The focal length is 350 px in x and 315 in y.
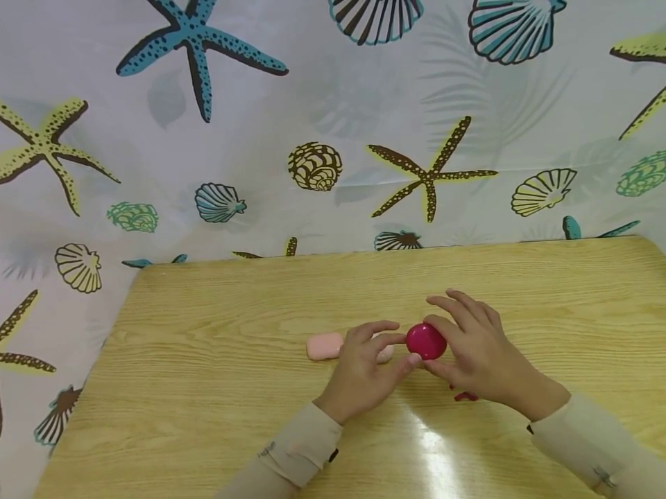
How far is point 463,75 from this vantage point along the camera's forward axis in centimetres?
42.2

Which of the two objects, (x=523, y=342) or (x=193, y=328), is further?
(x=193, y=328)

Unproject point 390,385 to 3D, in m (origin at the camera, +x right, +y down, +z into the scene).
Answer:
(0.063, 0.167, 0.387)

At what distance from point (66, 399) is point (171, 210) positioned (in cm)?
36.2

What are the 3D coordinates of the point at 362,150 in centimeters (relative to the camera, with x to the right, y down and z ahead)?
(4.2, -15.9, 50.5)

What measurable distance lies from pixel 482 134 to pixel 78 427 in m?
0.759

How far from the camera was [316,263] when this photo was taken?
693mm

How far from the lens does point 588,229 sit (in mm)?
651

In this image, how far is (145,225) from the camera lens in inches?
24.94

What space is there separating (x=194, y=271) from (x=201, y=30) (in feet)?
1.598

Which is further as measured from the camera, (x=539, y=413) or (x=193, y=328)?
(x=193, y=328)

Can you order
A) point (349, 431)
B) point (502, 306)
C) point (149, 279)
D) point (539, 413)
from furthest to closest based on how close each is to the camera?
1. point (149, 279)
2. point (502, 306)
3. point (349, 431)
4. point (539, 413)

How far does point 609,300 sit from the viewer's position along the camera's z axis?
22.46 inches

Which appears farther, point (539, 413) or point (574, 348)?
point (574, 348)

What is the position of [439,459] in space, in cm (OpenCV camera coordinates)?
(13.5, 29.6, 44.7)

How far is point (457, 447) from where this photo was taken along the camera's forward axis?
0.456 metres

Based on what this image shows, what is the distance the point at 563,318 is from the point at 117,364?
73.5cm

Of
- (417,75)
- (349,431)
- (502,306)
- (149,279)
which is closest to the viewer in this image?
(417,75)

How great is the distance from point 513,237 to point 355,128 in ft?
1.282

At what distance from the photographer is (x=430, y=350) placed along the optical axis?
422 millimetres

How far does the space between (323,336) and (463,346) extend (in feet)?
0.780

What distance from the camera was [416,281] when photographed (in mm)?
635

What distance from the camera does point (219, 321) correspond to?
2.015 feet
